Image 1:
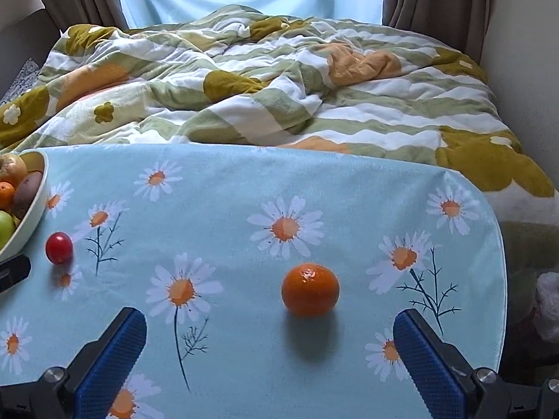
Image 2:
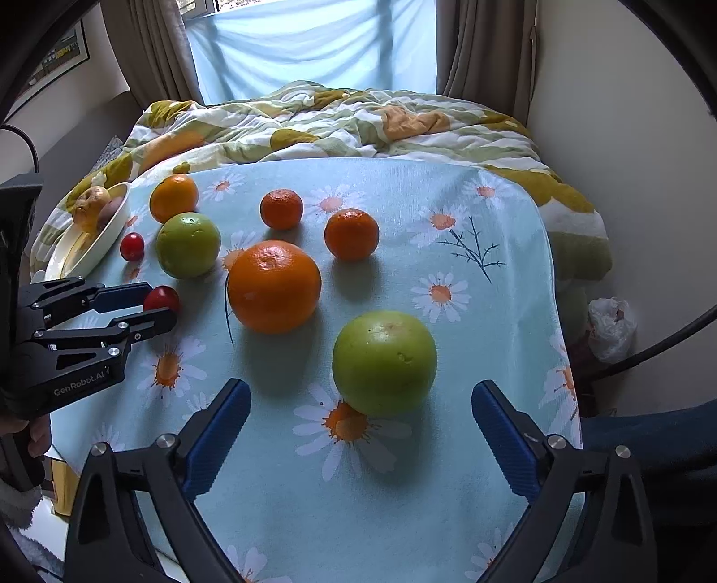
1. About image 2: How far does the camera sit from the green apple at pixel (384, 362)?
11.4 cm, roughly.
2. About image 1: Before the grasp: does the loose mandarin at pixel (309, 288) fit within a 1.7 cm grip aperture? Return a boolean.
false
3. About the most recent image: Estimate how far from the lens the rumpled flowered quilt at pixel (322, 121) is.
75.8 cm, roughly.
